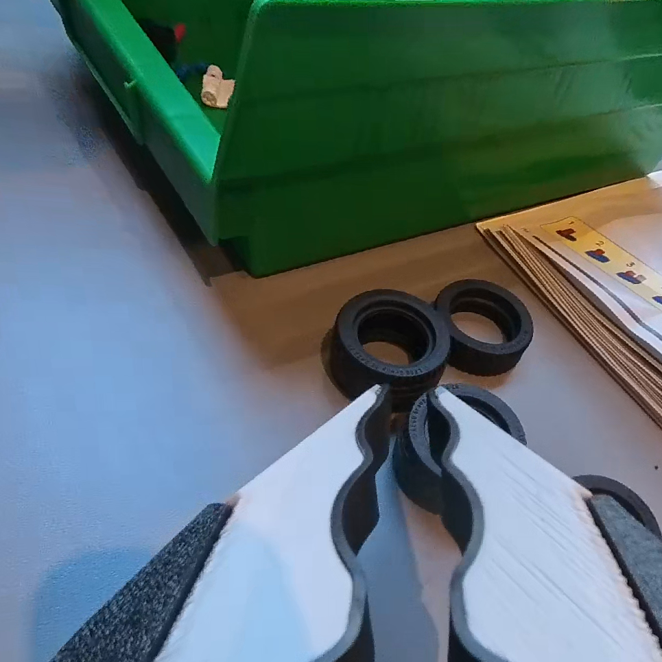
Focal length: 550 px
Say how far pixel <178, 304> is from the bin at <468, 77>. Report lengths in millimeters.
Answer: 133
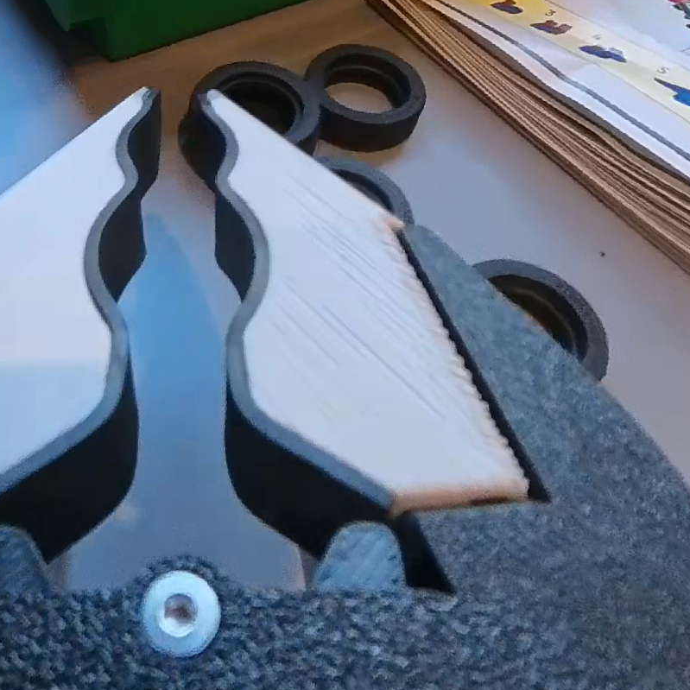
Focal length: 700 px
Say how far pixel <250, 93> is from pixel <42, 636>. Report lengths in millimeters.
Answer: 203
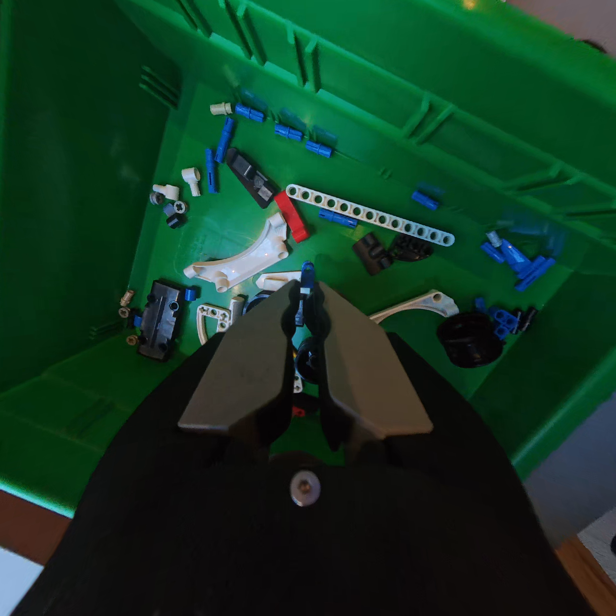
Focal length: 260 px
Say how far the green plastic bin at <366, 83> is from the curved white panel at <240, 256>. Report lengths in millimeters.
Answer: 113
